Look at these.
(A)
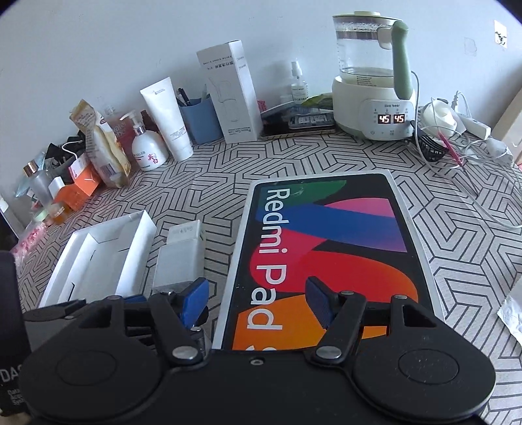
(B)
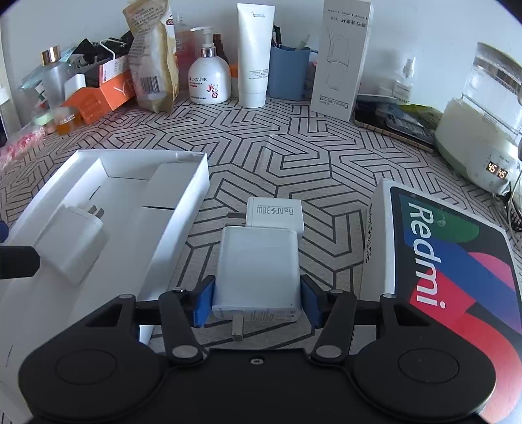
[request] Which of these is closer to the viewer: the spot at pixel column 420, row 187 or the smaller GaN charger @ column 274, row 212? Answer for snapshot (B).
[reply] the smaller GaN charger @ column 274, row 212
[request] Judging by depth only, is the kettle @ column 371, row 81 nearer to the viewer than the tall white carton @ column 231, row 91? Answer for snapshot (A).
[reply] yes
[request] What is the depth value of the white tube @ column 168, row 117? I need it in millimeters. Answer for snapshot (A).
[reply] approximately 427 millimetres
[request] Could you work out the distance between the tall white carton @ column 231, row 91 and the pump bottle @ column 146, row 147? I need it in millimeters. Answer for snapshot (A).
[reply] approximately 216 millimetres
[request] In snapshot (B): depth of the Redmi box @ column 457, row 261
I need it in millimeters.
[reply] approximately 134 millimetres
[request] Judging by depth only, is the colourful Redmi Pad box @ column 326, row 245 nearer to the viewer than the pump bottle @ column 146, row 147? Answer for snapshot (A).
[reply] yes
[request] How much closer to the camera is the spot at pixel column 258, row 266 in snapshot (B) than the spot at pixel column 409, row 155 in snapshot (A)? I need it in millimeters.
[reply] 187 millimetres
